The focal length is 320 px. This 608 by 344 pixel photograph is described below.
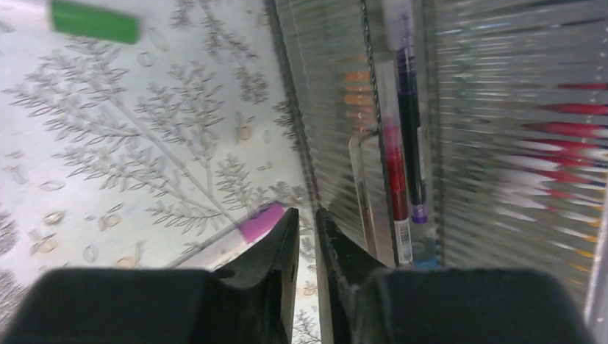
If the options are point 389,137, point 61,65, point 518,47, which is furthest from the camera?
point 61,65

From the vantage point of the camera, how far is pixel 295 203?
217 mm

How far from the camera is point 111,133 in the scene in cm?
15.3

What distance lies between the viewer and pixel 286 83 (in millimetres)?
193

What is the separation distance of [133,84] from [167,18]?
0.117 feet

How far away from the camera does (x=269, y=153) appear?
198mm

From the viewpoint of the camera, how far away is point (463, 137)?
9.7cm

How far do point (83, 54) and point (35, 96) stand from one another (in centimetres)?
2.7

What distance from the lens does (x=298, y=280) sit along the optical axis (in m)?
0.23

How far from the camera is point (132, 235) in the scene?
169mm

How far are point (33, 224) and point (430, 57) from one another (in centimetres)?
18.0

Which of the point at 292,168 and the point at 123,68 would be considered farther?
the point at 292,168

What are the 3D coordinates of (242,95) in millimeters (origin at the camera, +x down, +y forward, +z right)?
(-44, 181, -35)

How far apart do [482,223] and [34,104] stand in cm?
18.3

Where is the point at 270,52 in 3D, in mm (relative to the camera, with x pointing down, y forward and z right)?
(-69, 184, -19)

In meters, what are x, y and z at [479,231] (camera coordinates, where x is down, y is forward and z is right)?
(0.020, 0.105, 0.059)

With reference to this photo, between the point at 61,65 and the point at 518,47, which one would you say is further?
the point at 61,65

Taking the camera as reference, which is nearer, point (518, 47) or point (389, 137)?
point (518, 47)

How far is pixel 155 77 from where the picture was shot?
0.16 meters

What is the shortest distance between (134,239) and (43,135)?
65mm

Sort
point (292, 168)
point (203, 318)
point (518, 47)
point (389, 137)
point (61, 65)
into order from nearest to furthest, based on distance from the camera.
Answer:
point (203, 318) < point (518, 47) < point (389, 137) < point (61, 65) < point (292, 168)

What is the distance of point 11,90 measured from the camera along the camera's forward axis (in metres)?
0.13
